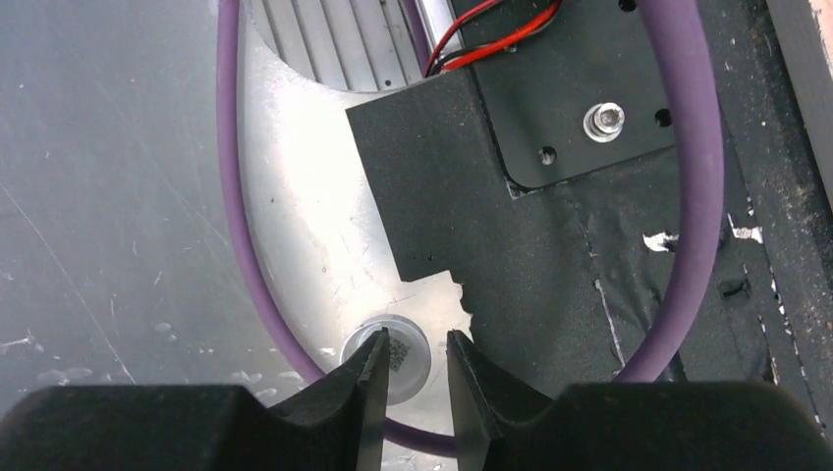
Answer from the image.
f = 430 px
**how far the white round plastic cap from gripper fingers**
0.7 in

